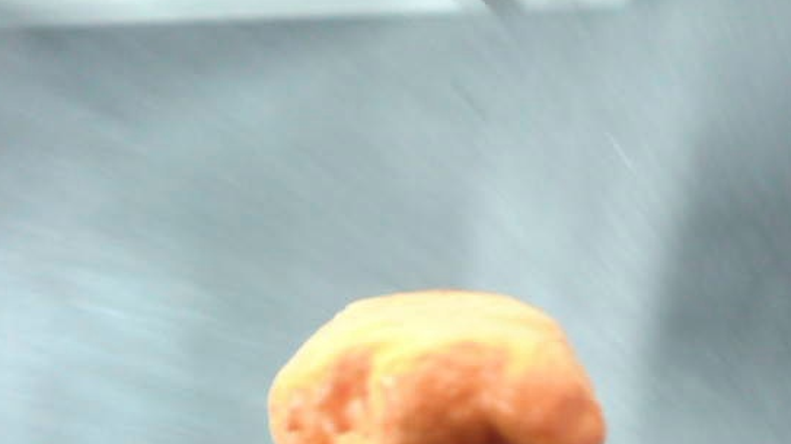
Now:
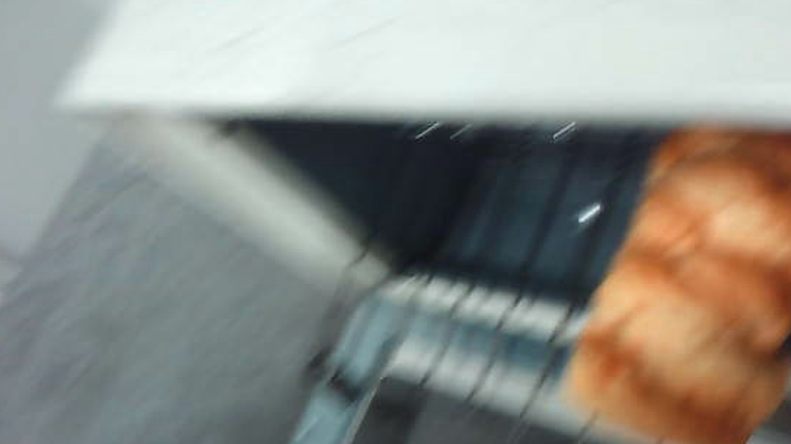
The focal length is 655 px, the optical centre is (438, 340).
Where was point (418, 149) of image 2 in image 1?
out of view
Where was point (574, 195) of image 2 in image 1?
out of view
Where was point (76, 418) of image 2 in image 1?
out of view
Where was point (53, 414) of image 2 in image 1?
out of view
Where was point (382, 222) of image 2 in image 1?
out of view
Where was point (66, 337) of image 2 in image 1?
out of view
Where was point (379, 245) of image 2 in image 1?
out of view
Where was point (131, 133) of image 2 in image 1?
out of view
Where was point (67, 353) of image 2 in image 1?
out of view
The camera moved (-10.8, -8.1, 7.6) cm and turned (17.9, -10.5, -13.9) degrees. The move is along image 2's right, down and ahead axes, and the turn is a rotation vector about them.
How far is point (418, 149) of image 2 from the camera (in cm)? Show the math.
Same point in image 1: out of view, so can't triangulate
Depth ≈ 33.8 cm
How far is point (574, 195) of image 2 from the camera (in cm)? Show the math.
Same point in image 1: out of view, so can't triangulate
Depth ≈ 32.8 cm
